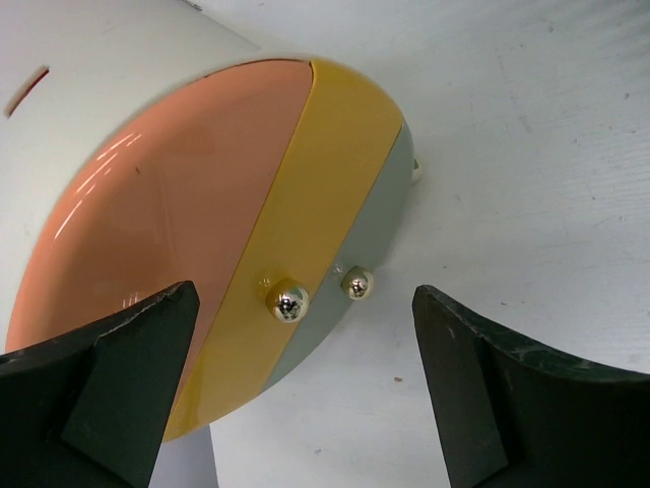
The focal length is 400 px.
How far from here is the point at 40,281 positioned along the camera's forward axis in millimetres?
118

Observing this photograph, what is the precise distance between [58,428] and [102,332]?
0.082 ft

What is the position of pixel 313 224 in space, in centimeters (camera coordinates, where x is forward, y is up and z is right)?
(20.0, 1.2, -0.2)

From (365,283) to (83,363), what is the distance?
0.21 metres

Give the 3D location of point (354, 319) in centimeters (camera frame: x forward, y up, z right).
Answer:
(34.7, -6.2, 3.3)

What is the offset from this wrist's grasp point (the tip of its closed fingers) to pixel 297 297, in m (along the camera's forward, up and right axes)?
(0.058, -0.009, -0.005)

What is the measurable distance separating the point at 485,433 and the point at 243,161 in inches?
4.40

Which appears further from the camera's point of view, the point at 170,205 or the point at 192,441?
the point at 192,441

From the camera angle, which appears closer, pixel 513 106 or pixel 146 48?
pixel 146 48

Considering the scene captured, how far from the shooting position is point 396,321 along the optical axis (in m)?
0.33

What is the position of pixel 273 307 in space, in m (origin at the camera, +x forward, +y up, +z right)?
(0.207, -0.031, -0.023)

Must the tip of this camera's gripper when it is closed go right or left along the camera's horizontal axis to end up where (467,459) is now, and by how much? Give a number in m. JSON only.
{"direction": "right", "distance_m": 0.042}

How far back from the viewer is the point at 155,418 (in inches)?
4.58

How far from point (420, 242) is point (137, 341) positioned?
0.798 ft

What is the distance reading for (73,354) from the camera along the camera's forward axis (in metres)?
0.08

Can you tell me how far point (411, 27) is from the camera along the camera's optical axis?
30.4 centimetres

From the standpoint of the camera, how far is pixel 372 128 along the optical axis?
19.1cm

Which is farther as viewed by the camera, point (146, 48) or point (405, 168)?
point (405, 168)

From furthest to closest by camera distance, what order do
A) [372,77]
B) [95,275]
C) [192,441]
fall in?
[192,441] > [372,77] > [95,275]

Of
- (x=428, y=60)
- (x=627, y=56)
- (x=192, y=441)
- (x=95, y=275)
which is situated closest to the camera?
(x=95, y=275)

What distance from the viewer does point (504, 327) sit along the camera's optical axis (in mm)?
99

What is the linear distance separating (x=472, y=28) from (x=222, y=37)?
20.9cm

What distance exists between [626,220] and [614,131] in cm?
5.4

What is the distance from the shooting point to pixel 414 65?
0.30 meters

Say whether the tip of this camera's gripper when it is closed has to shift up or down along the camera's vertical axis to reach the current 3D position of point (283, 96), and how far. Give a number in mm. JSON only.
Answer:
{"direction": "up", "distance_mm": 70}

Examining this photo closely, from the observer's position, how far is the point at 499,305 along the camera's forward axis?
28.0cm

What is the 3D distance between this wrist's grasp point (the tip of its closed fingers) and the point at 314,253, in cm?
7.0
